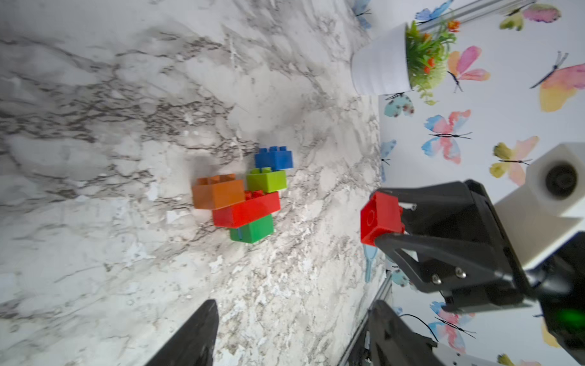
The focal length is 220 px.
Question: Is the orange brick located at 217,191 more in the foreground than the dark green brick located at 254,228? Reply YES or NO.
Answer: YES

Question: camera to the lime green brick located at 266,179 distance pls
No need to be exact. Reply in plain English.
Answer: About 0.22 meters from the camera.

Question: I want to know how far the orange brick located at 217,191 is from the long red brick located at 247,210. No need to be exact. Reply in plain English.
Answer: The distance is about 0.04 meters.

Question: Camera distance of the blue brick located at 273,159? No need to be exact. Reply in plain English.
Answer: I'd say 0.23 meters.

Question: what depth is the long red brick located at 247,210 at
No need to be exact. Reply in plain English.
Answer: That's 0.20 meters.

Question: Is pixel 262,324 out past 0.35 meters from the camera? Reply YES or NO.
Answer: NO

